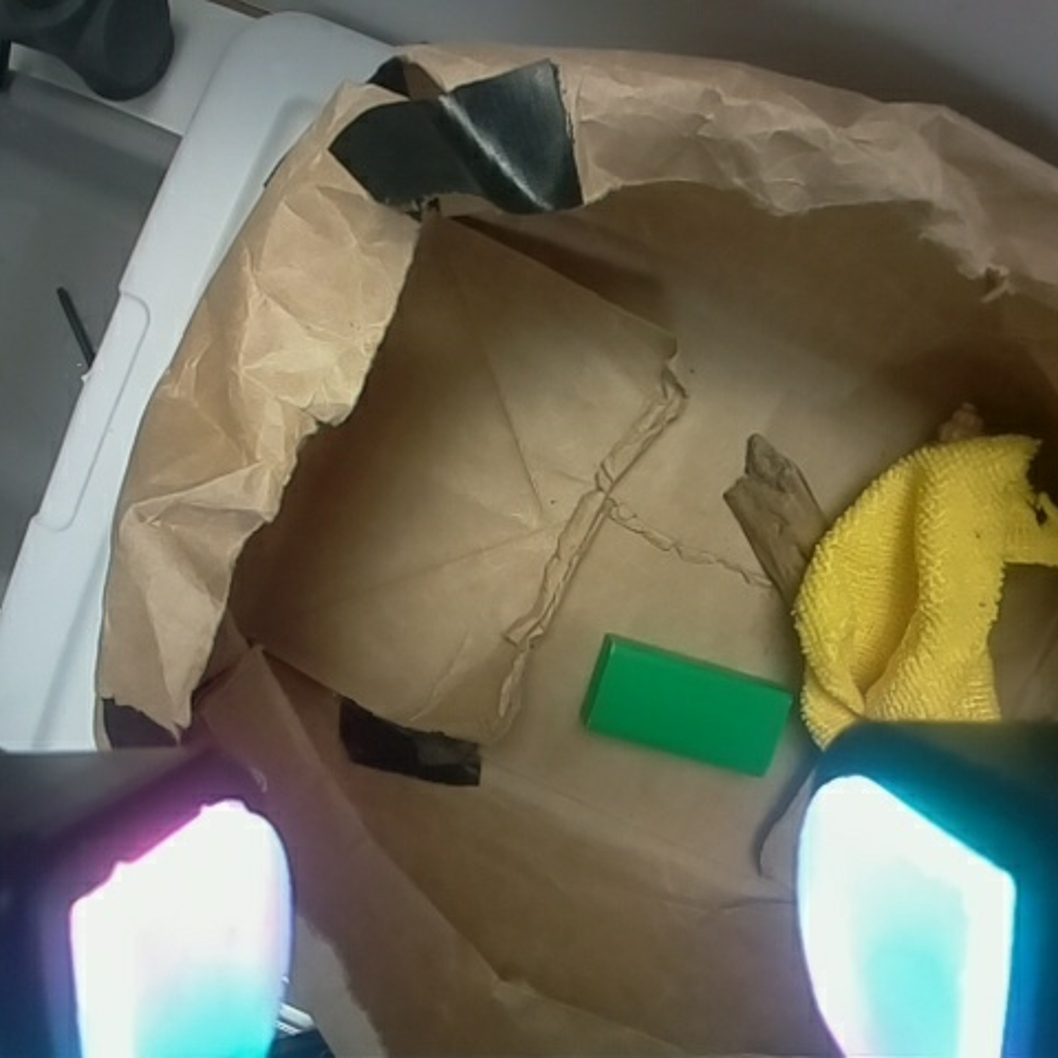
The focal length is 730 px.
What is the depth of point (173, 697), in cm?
11.8
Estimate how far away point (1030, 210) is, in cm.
12.6
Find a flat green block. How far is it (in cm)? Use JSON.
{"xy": [688, 706], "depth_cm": 22.8}
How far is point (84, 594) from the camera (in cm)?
24.3
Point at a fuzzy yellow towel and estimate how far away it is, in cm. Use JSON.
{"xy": [924, 580], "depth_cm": 19.6}
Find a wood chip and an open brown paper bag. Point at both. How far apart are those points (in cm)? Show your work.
Wood chip: at (776, 508), depth ~ 22.4 cm
Open brown paper bag: at (499, 441), depth ~ 23.4 cm
Difference in the image plane ~ 8.9 cm
Depth difference = 23.4 - 22.4 = 1.0 cm
Distance = sqrt(difference in the image plane**2 + depth difference**2) = sqrt(8.9**2 + 1.0**2) = 9.0 cm
